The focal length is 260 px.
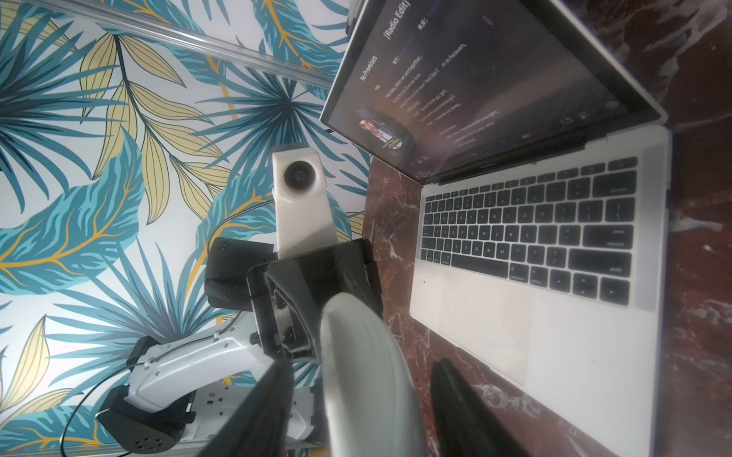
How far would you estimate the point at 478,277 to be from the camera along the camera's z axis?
313 mm

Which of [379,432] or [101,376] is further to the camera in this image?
[101,376]

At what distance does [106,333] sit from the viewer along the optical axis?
63.4 centimetres

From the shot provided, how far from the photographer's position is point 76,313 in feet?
2.014

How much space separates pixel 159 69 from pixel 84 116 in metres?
0.202

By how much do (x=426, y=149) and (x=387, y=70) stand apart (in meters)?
0.124

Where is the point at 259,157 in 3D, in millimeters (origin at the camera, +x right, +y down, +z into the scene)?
(-292, -185, 751)

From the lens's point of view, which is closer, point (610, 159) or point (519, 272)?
point (610, 159)

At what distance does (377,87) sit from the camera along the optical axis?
0.876ft

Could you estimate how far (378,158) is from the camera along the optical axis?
1.398ft

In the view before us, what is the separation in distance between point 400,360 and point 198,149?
0.796 m

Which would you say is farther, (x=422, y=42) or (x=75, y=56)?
(x=75, y=56)

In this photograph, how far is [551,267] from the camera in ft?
0.764

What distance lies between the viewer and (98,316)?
0.629m

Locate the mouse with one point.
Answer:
(365, 376)

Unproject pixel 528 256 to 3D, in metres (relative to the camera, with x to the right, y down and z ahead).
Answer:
(0.167, 0.029, 0.253)

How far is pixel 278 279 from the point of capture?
16.4 centimetres

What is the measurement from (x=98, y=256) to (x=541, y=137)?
90.6 centimetres
